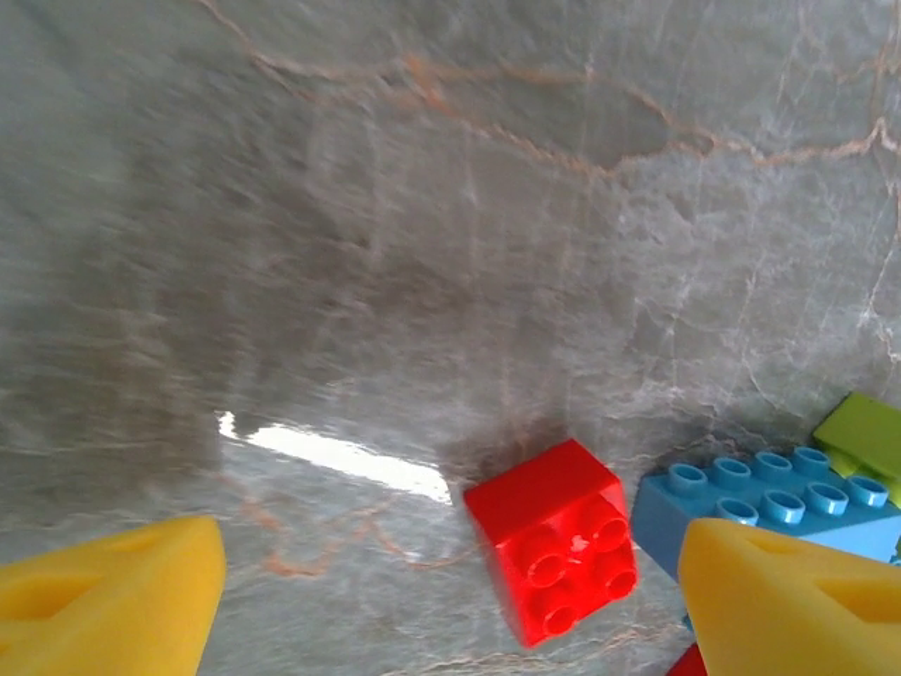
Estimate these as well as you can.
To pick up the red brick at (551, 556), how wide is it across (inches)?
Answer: 1.2 in.
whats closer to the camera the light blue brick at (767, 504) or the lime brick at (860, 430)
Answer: The light blue brick.
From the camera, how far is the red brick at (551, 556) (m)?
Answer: 0.118 m.
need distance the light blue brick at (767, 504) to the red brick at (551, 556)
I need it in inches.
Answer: 2.4 in.
